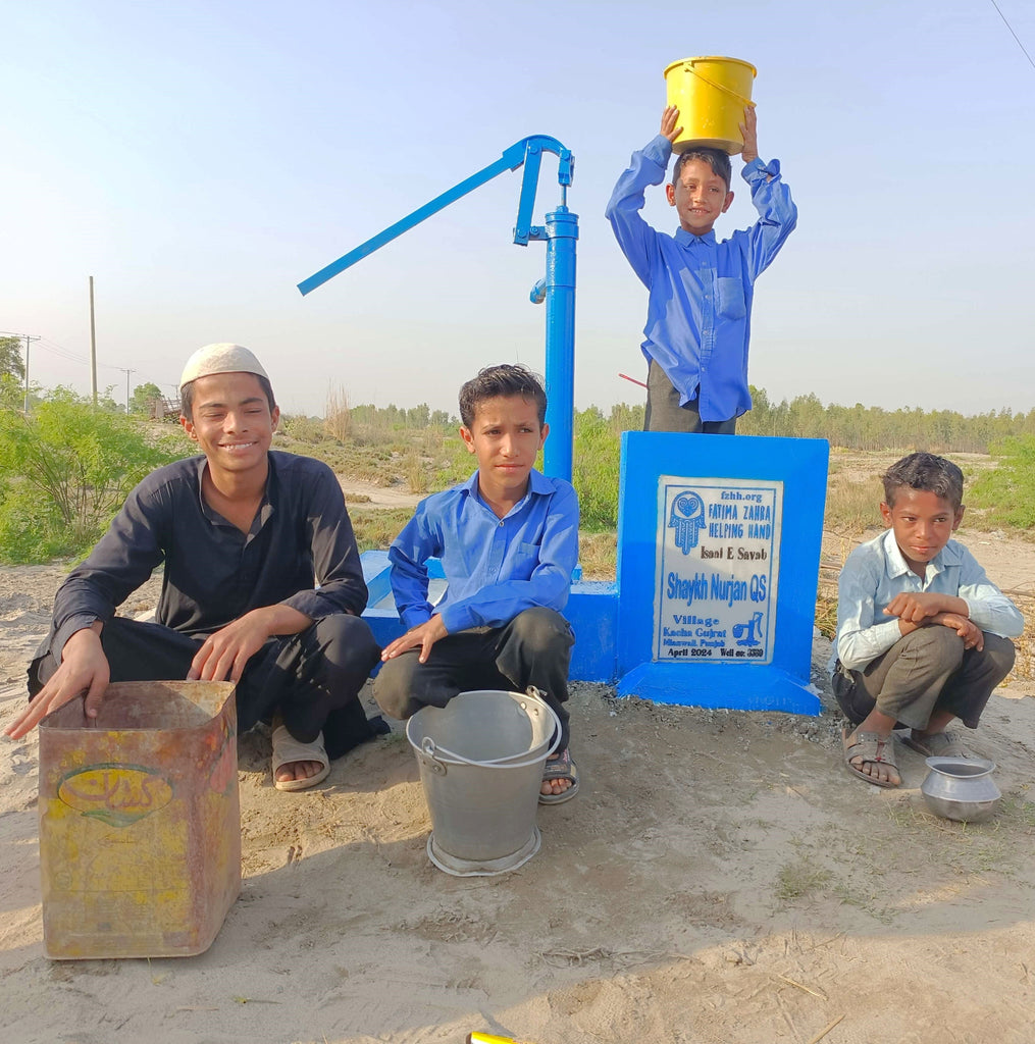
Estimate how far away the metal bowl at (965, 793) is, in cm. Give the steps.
Edges: (920, 789), (999, 789)
Real size ~ 24.0 cm
Size in the image = 999 - 920 = 79 px
Focal length ~ 780 px
Depth = focal length * real size / size in the image = 780 * 24.0 / 79 = 237.0 cm
